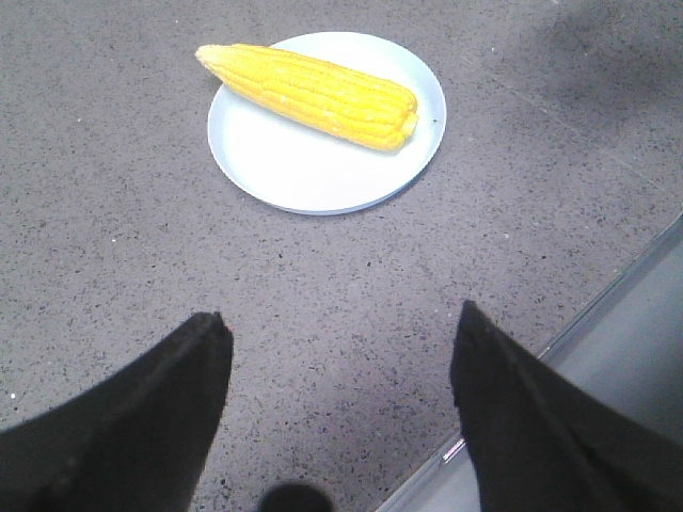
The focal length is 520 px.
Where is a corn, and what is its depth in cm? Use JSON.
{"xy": [312, 95], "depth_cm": 37.8}
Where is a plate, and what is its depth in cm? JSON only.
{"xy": [311, 176], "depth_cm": 39.0}
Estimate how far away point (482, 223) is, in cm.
36.4
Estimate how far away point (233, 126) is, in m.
0.417
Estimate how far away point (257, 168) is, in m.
0.396
